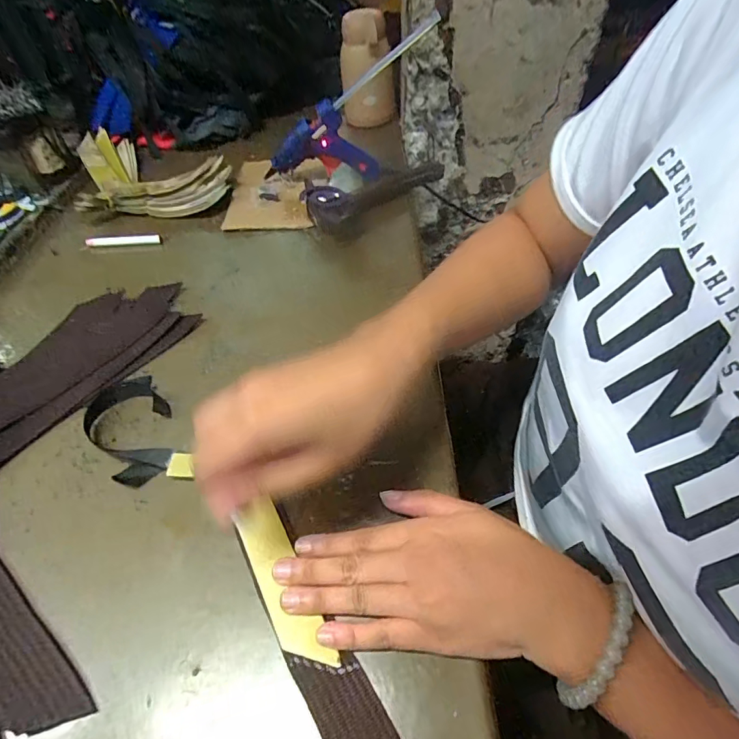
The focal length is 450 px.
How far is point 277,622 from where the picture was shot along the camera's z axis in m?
0.254

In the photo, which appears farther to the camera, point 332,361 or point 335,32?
point 335,32

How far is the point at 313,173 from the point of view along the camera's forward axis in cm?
57.7

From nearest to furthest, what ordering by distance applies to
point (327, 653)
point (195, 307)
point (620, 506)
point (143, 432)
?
point (620, 506), point (327, 653), point (143, 432), point (195, 307)

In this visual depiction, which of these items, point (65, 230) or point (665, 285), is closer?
point (665, 285)

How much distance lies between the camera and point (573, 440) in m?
0.254

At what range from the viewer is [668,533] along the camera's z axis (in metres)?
0.191

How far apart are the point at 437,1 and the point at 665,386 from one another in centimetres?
46.9

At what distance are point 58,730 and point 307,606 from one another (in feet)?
0.451

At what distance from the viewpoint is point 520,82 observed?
0.521 meters

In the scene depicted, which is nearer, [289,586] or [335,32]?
[289,586]

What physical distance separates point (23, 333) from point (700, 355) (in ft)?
1.797

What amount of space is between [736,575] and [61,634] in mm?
334

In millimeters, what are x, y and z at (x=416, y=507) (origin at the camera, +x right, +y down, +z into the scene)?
(30, 87, 283)

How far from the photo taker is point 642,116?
23.5 cm

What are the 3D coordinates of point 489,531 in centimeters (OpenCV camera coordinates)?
(6.8, 9.1, 25.2)

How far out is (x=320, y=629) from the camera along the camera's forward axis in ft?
0.812

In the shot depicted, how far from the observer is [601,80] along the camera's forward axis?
0.525 m

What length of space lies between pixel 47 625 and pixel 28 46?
987 millimetres

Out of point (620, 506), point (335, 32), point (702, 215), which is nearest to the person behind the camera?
point (702, 215)

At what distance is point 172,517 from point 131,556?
0.105 feet

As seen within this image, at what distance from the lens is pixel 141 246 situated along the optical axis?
52.0 centimetres

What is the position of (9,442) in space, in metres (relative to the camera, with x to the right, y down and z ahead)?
(-0.275, 0.056, 0.341)
